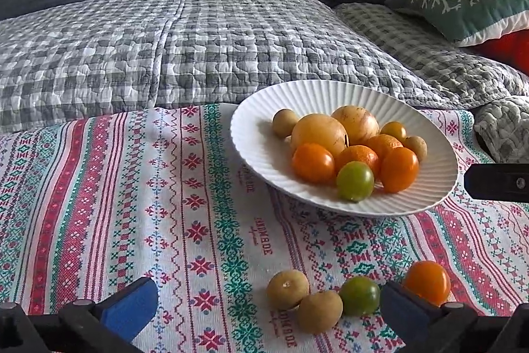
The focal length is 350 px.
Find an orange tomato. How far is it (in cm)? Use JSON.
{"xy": [311, 159], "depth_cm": 26.9}
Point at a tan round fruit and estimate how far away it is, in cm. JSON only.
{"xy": [319, 311], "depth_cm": 19.8}
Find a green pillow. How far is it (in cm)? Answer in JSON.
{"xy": [475, 3], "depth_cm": 42.9}
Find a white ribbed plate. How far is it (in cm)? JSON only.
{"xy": [262, 151], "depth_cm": 29.1}
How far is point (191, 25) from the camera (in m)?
0.449
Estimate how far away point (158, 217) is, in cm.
25.9
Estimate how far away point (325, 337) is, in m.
0.206
